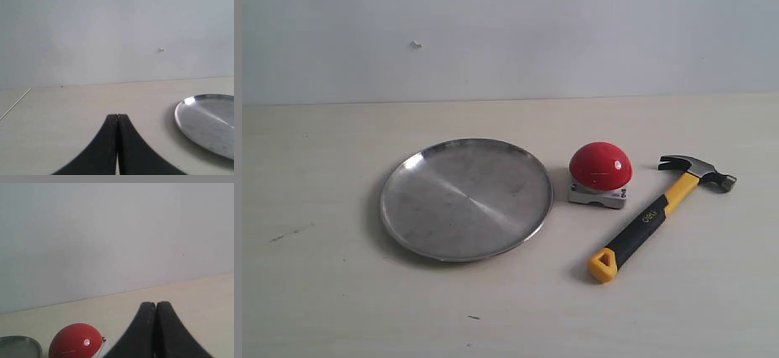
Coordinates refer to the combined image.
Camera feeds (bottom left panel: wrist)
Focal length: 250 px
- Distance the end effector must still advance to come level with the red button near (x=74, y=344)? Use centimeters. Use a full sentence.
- Moving straight along its axis, the tool tip reaches the level of the red button near (x=74, y=344) after 24.0 centimeters.
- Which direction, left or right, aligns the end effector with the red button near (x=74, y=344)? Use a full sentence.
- Measured against the claw, the red button near (x=74, y=344) lies left.
